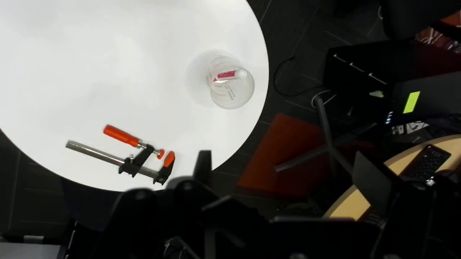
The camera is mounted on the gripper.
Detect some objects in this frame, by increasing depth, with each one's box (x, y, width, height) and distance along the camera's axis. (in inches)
1. red and white marker: [214, 69, 33, 14]; 22.1 in
2. clear plastic cup: [207, 56, 47, 53]; 23.9 in
3. black keyboard: [361, 145, 90, 82]; 40.0 in
4. black office chair: [62, 178, 59, 54]; 40.4 in
5. black computer case: [323, 41, 138, 85]; 44.3 in

